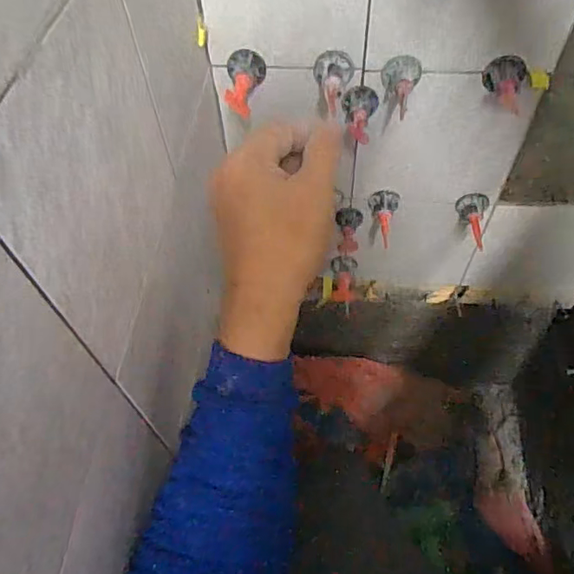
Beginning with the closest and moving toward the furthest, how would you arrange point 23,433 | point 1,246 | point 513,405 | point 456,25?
point 1,246 < point 23,433 < point 456,25 < point 513,405

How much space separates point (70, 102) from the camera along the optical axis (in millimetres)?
211

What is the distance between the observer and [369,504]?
2.908 ft

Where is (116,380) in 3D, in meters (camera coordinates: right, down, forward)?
(-0.093, 0.051, 0.277)

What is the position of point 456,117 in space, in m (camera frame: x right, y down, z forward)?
(0.152, -0.152, 0.456)

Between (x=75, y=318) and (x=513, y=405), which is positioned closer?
(x=75, y=318)

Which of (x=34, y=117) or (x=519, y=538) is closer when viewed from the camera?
(x=34, y=117)

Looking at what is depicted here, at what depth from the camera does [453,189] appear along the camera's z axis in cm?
52.8

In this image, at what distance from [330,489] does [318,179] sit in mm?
716

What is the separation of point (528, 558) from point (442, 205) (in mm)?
609

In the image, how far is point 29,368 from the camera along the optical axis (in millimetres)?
194

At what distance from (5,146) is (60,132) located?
36 mm

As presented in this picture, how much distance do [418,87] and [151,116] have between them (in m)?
0.24

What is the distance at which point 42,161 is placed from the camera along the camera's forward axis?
193 mm

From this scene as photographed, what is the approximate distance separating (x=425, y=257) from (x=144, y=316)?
0.41 m

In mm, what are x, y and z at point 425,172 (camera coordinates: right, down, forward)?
(141, -116, 516)

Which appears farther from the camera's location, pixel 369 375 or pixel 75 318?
pixel 369 375

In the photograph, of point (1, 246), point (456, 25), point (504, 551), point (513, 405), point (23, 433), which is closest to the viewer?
point (1, 246)

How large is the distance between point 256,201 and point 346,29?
0.637ft

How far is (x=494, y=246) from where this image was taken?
60.8 cm

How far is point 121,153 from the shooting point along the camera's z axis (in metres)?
0.26

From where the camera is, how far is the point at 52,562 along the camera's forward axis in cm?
21.7

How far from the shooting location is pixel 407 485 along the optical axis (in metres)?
0.90
